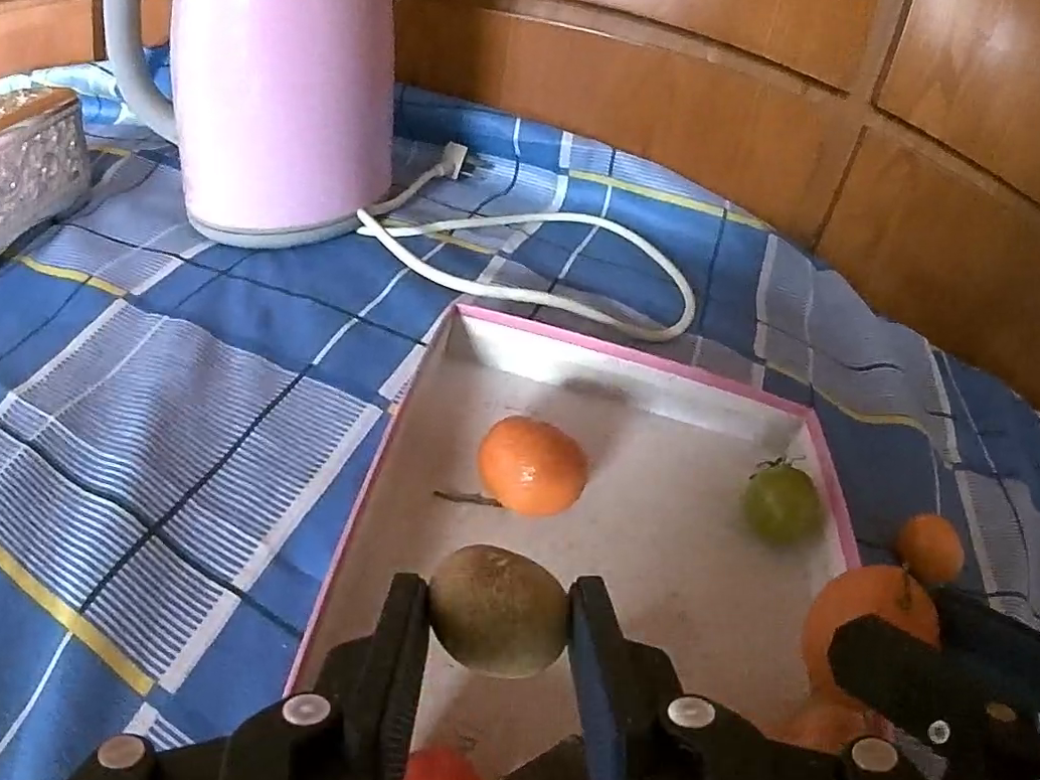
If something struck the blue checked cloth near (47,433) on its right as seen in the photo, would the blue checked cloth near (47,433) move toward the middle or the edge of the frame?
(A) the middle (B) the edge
B
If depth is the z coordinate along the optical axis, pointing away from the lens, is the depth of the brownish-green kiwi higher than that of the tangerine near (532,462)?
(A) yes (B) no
B
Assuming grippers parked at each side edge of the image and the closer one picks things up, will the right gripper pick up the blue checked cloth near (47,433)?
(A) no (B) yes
A
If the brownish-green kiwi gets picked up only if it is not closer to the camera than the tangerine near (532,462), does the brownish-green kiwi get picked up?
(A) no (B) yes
A
